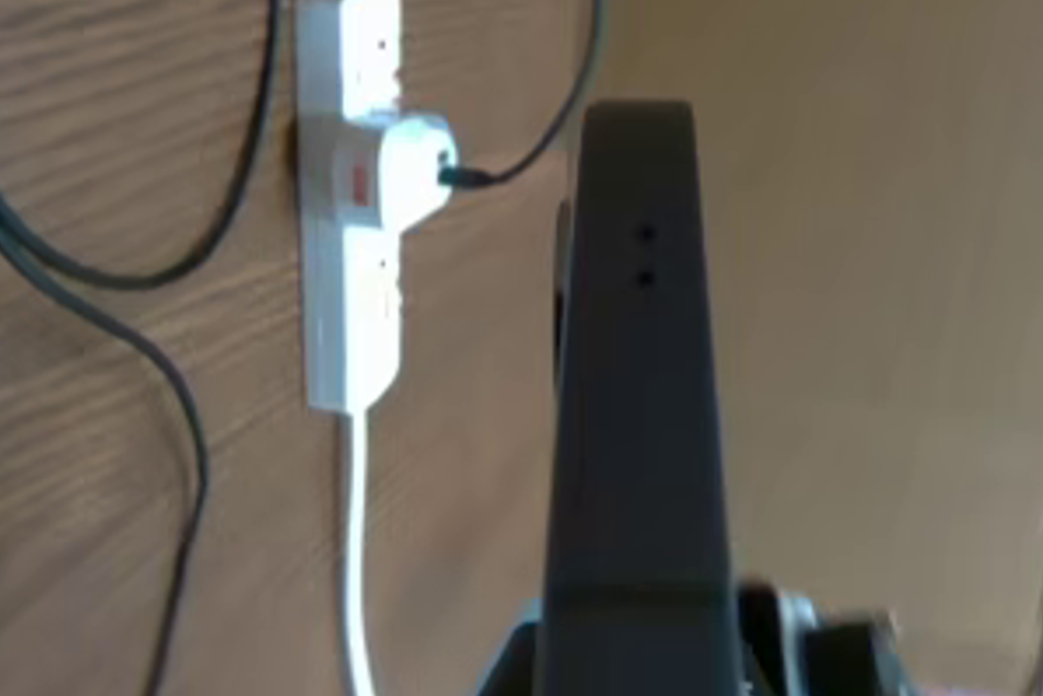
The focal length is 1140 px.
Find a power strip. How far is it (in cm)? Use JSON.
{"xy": [376, 152], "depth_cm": 49.6}
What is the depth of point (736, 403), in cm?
92.9
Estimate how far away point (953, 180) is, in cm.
84.3
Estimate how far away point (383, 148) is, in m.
0.497
